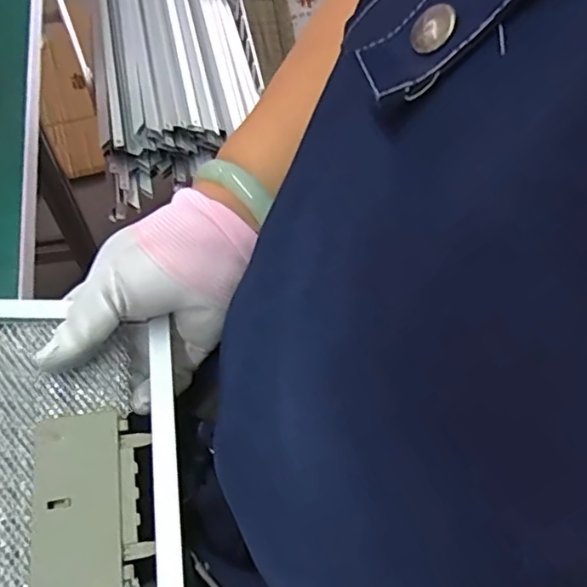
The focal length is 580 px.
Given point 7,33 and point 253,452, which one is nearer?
point 253,452

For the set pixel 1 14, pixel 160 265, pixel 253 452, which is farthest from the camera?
pixel 1 14

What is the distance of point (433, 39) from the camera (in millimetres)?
170

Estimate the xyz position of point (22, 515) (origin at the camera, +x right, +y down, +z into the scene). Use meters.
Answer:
(-0.129, 0.106, 0.270)

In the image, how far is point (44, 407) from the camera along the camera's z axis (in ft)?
0.971

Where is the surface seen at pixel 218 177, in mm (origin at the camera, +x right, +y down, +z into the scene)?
(-42, -64, 321)

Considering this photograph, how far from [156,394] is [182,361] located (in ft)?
0.152

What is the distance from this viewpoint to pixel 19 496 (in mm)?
273

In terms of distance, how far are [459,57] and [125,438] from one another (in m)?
0.228

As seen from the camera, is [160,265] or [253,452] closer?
[253,452]

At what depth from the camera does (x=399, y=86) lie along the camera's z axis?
168 mm

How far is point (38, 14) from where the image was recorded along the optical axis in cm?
48.7

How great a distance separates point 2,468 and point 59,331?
72mm

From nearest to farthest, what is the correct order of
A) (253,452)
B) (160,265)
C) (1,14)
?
1. (253,452)
2. (160,265)
3. (1,14)

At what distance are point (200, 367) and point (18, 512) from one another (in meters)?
0.123

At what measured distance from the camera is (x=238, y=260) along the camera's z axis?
1.032ft

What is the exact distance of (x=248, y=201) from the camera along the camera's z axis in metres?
0.324

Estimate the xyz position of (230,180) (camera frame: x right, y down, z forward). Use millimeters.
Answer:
(-35, -62, 320)

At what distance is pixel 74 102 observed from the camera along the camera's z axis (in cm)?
138.4

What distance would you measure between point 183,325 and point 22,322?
8.8 centimetres

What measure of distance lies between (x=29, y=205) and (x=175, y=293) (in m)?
0.140

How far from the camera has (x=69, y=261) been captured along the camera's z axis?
1.075 m
